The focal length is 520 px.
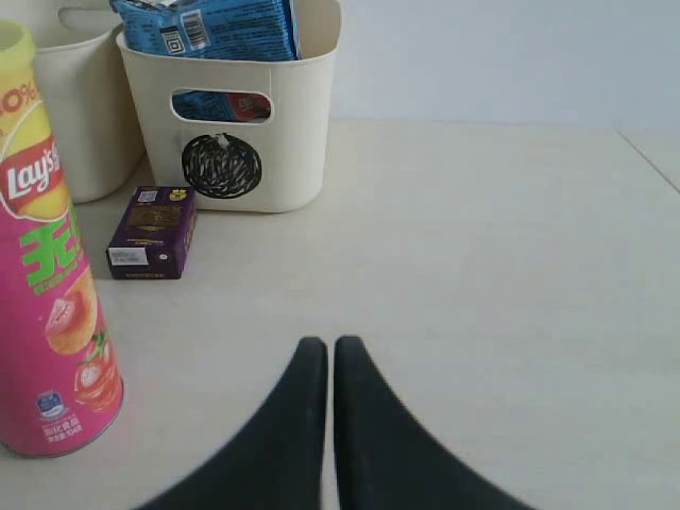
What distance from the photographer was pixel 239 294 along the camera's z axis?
38.7 cm

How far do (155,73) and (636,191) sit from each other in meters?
0.464

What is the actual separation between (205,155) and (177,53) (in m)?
0.084

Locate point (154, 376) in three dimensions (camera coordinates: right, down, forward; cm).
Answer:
(-11.3, 8.9, 32.5)

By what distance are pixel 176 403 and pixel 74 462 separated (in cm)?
5.8

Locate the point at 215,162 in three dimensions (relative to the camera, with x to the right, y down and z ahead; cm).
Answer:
(-10.2, -5.9, 43.7)

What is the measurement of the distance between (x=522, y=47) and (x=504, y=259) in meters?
0.300

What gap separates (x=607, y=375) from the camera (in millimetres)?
338

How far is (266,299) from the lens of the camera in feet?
1.259

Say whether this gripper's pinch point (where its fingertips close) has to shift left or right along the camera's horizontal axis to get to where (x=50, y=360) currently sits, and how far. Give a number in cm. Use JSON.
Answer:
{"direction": "left", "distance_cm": 13.1}

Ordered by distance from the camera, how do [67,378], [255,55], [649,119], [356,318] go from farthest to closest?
[649,119]
[255,55]
[356,318]
[67,378]

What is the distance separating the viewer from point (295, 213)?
1.570 feet

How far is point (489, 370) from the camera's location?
0.338 m

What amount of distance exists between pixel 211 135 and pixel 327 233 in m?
0.126

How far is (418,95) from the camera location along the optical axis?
25.26 inches

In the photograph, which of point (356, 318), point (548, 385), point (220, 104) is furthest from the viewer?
point (220, 104)

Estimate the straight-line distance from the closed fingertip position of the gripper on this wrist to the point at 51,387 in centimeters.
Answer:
19.0

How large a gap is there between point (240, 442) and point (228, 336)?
0.288 meters

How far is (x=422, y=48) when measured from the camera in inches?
23.93

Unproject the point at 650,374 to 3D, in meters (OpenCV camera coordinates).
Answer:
(0.201, 0.091, 0.340)

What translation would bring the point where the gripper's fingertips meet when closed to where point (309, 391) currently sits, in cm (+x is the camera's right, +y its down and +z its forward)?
(-0.4, -0.5, -3.0)

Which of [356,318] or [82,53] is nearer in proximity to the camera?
[356,318]

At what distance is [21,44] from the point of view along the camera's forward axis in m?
0.188

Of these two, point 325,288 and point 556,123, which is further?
point 556,123

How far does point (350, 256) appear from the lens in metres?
0.429

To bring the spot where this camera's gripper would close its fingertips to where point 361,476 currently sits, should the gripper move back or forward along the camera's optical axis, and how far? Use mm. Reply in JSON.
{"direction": "back", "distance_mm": 54}
